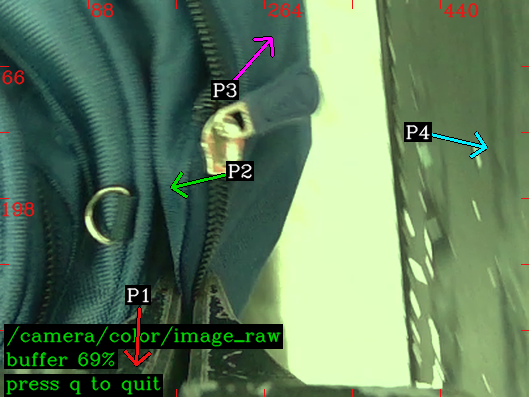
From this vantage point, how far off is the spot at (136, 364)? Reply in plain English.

0.079 m or so.

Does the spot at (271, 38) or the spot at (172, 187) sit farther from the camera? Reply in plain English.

The spot at (271, 38) is deeper.

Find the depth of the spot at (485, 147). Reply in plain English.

Maybe 0.241 m.

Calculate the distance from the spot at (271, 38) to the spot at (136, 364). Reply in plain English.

Close to 0.094 m.

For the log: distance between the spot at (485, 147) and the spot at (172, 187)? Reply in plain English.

approx 0.172 m

